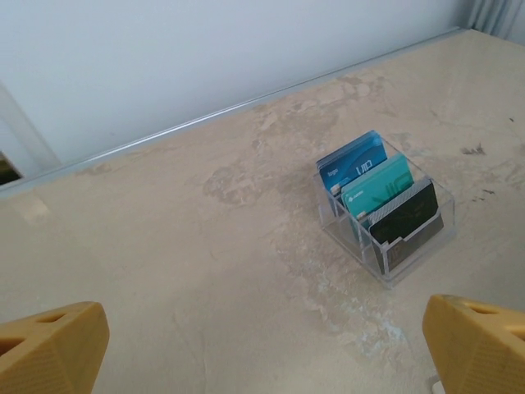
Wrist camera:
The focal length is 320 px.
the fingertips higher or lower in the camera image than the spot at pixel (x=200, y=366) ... Higher
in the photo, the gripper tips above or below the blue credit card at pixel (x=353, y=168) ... Below
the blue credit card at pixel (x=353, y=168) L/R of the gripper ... Right
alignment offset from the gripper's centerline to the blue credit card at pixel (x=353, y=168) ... Right: 9.5 cm, then down: 5.0 cm
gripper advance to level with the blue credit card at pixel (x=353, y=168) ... 24.3 cm
